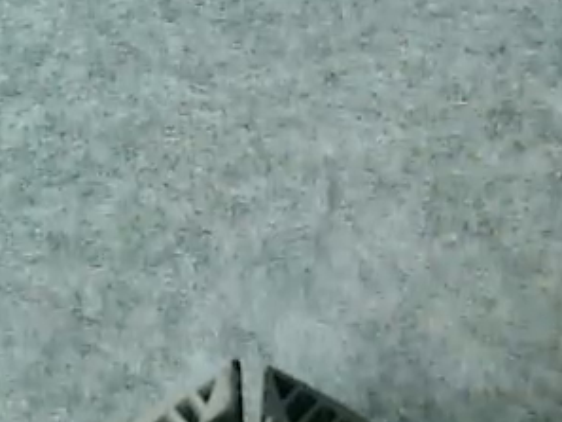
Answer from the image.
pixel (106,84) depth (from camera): 23 centimeters
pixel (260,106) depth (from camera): 22 centimeters
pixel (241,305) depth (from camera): 19 centimeters
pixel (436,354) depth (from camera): 18 centimeters
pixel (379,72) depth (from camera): 22 centimeters
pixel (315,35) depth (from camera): 23 centimeters
